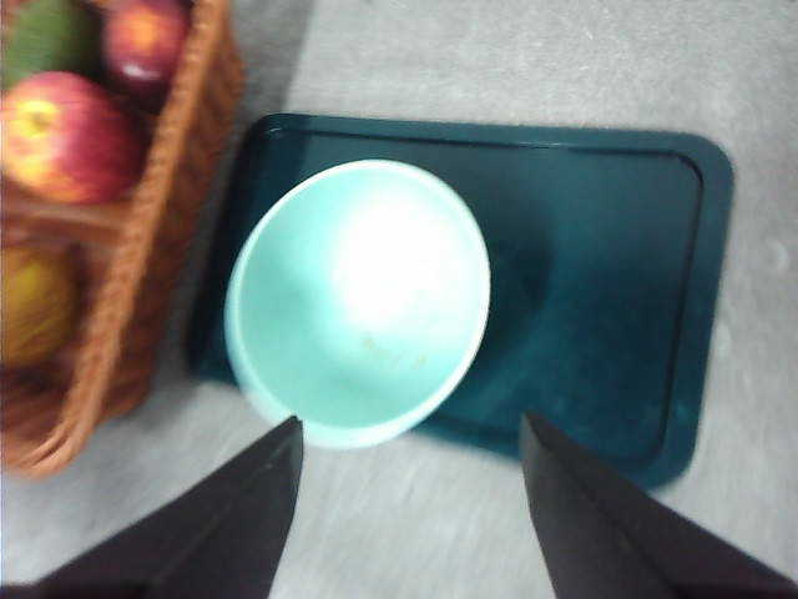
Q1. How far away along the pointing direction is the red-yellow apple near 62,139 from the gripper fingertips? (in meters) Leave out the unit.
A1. 0.204

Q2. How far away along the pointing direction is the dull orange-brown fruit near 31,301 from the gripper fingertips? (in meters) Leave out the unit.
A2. 0.185

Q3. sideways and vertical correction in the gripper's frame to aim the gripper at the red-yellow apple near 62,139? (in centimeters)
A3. left 18.3 / up 4.2

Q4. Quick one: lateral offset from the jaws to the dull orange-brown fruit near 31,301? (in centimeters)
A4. left 20.8

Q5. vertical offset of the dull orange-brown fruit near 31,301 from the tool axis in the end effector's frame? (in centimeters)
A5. down 4.2

